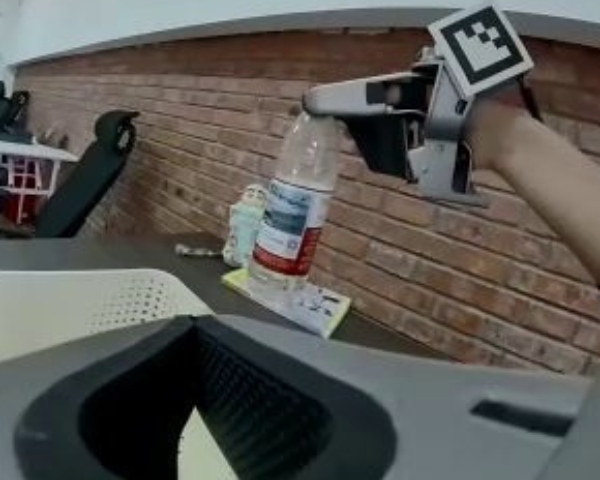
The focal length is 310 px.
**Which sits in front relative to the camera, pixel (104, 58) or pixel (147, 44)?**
Pixel (147, 44).

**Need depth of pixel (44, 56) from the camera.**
163.4 cm.

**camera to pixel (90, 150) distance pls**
110.8 cm.

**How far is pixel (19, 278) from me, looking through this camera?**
22.9 cm.

